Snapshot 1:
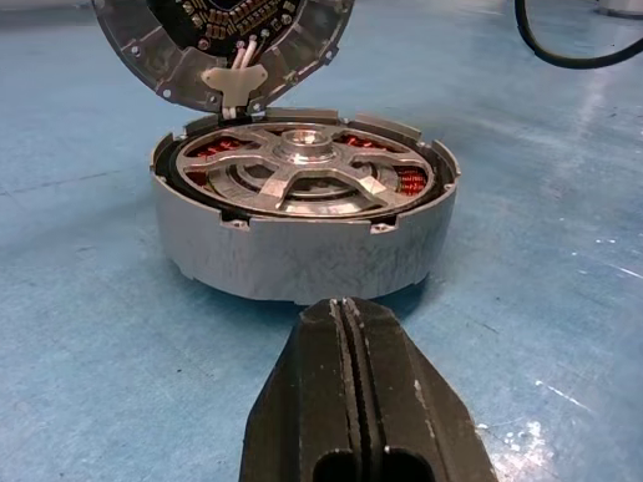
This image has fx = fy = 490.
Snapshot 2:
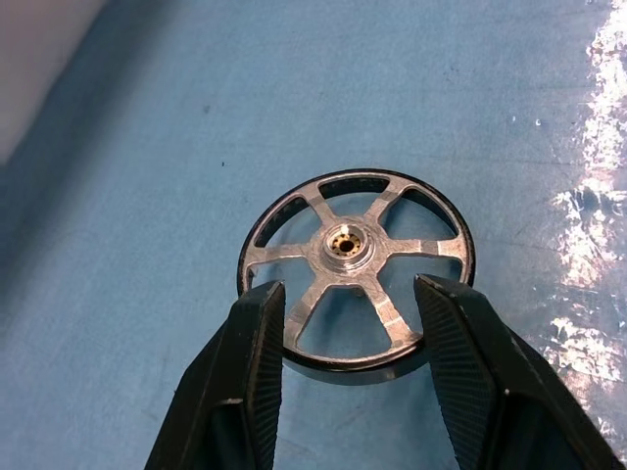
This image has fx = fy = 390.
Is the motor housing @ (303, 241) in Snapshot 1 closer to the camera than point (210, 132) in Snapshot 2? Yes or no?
yes
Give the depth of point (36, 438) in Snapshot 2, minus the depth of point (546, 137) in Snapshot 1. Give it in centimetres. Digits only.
-8.2
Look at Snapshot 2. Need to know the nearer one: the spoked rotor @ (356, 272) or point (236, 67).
spoked rotor @ (356, 272)
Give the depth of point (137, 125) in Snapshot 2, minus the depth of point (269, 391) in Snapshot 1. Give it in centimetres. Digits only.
21.1
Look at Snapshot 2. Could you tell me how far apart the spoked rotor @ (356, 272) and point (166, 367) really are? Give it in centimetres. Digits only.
11.8
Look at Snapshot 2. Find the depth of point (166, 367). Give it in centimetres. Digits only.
19.1
